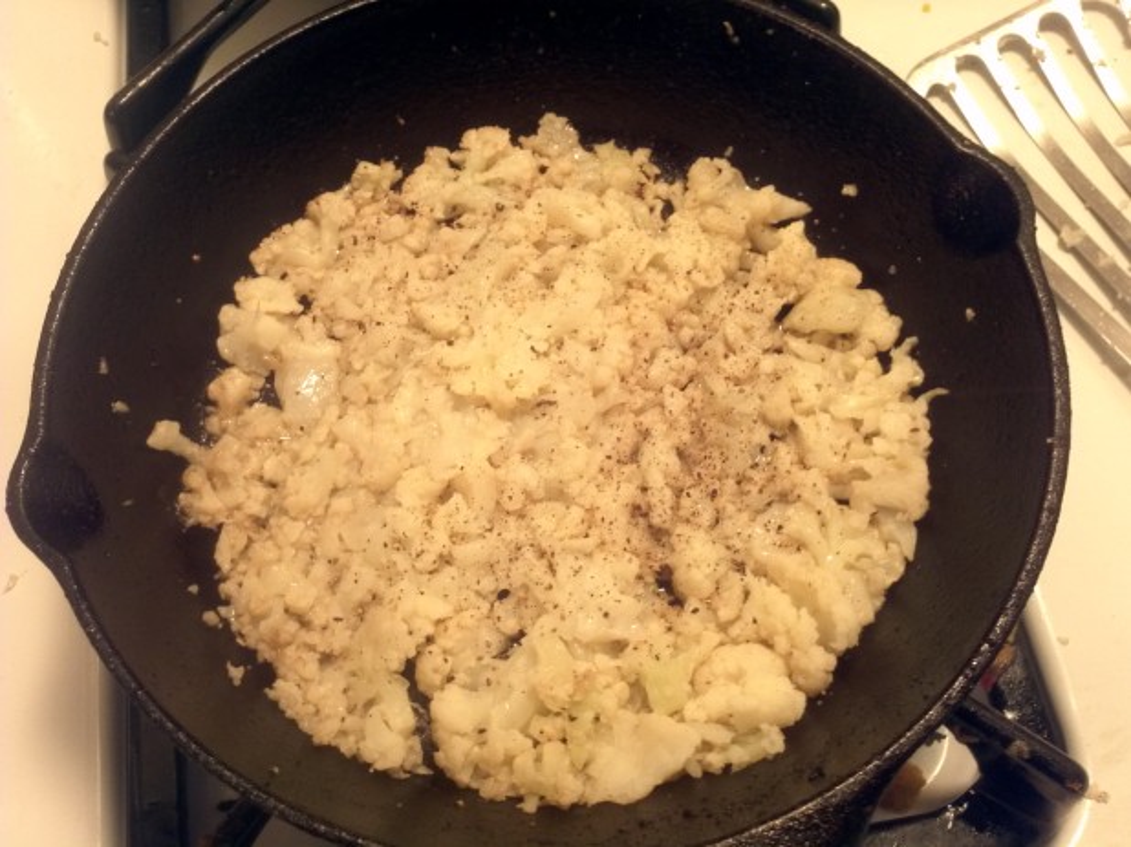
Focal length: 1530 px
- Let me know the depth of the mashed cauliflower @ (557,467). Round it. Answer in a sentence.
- In this image, the depth of the mashed cauliflower @ (557,467) is roughly 0.39 meters.
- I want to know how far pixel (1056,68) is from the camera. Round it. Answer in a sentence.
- Pixel (1056,68) lies at roughly 0.43 meters from the camera.
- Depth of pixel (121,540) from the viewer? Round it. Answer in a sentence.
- From where the picture was taken, pixel (121,540) is about 0.38 meters away.
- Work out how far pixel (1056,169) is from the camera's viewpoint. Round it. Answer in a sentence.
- The z-distance from the camera to pixel (1056,169) is 0.42 meters.
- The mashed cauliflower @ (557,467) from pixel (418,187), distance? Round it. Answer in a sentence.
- The vector from the mashed cauliflower @ (557,467) to pixel (418,187) has a length of 0.09 meters.
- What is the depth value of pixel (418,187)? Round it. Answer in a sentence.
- From the viewpoint of this photo, pixel (418,187) is 0.43 meters away.
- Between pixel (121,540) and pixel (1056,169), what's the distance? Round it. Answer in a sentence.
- The distance of pixel (121,540) from pixel (1056,169) is about 0.27 meters.
